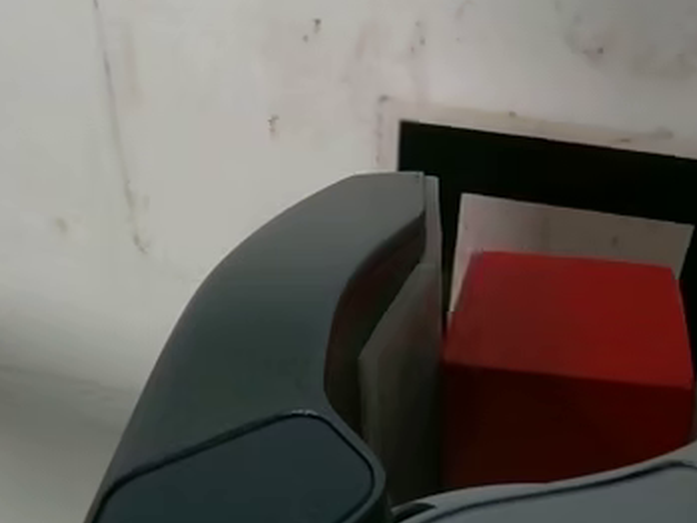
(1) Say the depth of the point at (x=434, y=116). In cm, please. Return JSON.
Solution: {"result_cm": 20}
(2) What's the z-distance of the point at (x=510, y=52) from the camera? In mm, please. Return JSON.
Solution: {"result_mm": 186}
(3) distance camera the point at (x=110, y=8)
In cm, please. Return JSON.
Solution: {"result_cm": 21}
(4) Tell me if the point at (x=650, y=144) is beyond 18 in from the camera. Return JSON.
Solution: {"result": false}
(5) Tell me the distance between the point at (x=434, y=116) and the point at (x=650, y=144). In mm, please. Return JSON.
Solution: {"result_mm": 54}
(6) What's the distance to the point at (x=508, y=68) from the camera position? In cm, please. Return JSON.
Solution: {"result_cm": 19}
